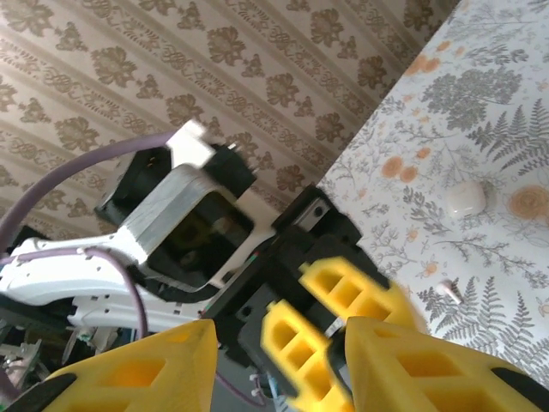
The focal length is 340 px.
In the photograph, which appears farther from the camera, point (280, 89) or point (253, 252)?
point (280, 89)

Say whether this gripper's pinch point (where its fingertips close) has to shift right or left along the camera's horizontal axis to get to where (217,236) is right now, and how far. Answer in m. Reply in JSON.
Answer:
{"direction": "left", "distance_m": 0.026}

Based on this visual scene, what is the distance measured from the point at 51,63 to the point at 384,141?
579mm

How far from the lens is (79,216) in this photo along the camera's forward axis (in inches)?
26.44

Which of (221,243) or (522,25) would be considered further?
(522,25)

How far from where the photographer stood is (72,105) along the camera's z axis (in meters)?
0.58

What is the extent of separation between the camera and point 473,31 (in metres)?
0.55

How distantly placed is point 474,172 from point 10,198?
78.5 cm

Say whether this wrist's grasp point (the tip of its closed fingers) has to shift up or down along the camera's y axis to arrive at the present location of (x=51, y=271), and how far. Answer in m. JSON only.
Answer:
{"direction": "down", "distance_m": 0.030}

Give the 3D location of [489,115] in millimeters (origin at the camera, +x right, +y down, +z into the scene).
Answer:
(290, -123, 453)

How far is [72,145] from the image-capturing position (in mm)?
612

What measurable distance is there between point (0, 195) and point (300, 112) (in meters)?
0.60

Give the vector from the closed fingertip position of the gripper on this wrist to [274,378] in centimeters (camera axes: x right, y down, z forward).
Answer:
(-0.2, 3.4, 4.2)

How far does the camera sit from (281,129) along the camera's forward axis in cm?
70.7

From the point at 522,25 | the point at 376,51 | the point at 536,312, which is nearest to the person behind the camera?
the point at 536,312

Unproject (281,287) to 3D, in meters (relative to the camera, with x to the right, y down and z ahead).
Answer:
(0.002, 0.042, 0.171)

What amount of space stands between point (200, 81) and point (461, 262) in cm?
51.9

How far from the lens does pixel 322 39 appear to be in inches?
25.31

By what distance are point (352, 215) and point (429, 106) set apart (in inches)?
8.60

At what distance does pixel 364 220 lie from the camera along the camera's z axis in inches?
21.73

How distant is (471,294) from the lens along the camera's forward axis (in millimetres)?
371

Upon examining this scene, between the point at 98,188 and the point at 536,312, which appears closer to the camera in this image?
the point at 536,312

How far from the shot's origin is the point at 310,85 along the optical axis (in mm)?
679

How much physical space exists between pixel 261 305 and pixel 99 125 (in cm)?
58.8

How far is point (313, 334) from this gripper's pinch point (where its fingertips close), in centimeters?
4.8

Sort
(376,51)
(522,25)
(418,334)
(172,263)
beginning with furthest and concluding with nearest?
(376,51)
(522,25)
(172,263)
(418,334)

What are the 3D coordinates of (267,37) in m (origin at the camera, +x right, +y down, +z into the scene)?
(-0.018, -0.311, 0.615)
